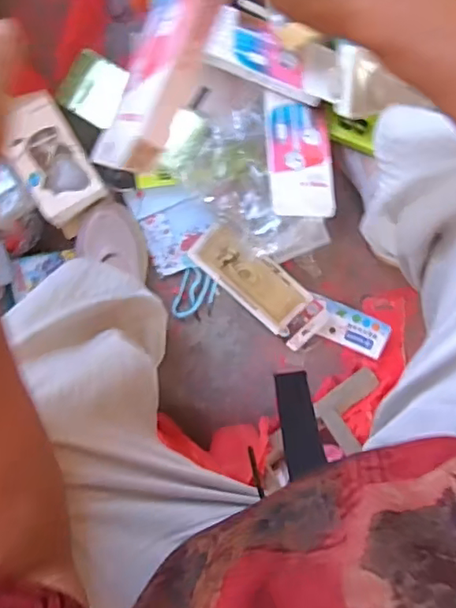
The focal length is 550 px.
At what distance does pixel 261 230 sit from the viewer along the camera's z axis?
71.2cm

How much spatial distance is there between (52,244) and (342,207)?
0.411m

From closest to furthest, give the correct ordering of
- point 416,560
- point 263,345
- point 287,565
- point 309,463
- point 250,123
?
point 416,560 < point 287,565 < point 309,463 < point 250,123 < point 263,345

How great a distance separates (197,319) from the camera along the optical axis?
0.793 meters

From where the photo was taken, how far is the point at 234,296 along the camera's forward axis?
77.3 cm

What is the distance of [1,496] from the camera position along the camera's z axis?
287 millimetres

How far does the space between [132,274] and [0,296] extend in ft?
0.565

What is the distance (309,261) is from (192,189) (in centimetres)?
19.6

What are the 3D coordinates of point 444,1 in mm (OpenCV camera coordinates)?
(107, -150, 261)

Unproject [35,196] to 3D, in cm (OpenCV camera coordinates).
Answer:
(-24.1, -13.7, 70.6)

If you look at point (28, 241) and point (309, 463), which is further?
point (28, 241)

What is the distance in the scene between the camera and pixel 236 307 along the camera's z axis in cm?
78.5

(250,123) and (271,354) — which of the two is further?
(271,354)

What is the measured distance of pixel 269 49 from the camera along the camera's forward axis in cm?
65.9

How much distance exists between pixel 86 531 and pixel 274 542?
13.2cm

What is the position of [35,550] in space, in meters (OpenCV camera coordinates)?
(-0.100, 0.129, 0.301)

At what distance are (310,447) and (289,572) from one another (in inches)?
6.75

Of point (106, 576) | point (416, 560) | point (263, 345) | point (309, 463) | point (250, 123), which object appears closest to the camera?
point (416, 560)

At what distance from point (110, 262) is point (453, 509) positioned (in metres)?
0.559

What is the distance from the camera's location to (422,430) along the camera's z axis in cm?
41.7

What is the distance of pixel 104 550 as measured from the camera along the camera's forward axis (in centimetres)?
34.5

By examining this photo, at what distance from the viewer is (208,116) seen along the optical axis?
2.355 ft

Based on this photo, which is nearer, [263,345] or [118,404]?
[118,404]
